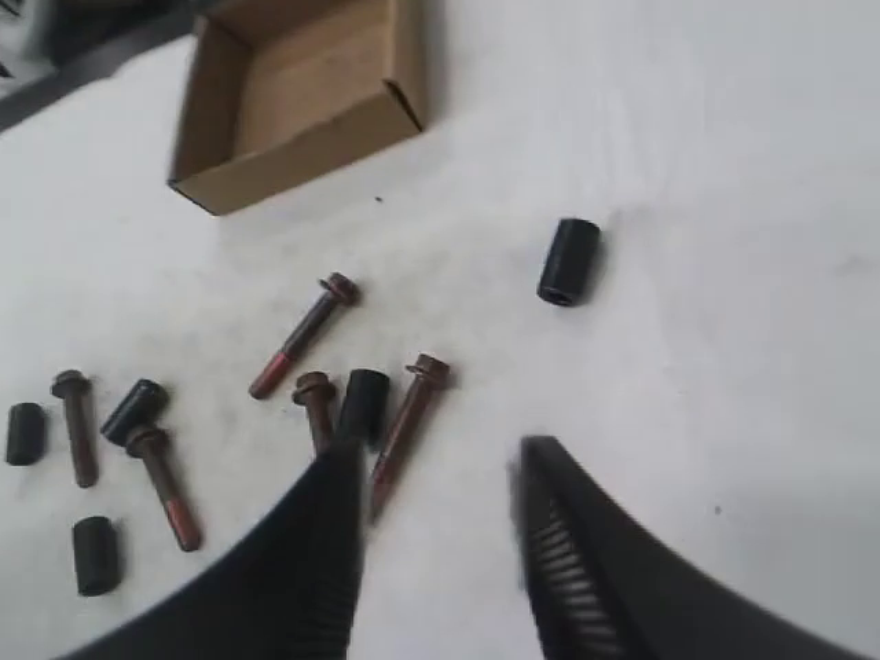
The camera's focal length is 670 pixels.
[request] Before the grasp: does the lone sleeve fit within a 3.5 cm grip aperture? True or false?
[reply] true
[request] I need the length of the lone sleeve.
[reply] 3.6 cm, roughly.
[request] Work out how far the lone sleeve is from the camera's viewpoint.
[reply] Depth: 27.0 cm.
[request] Estimate how far from the lens the bolt is.
[reply] Close to 27.9 cm.
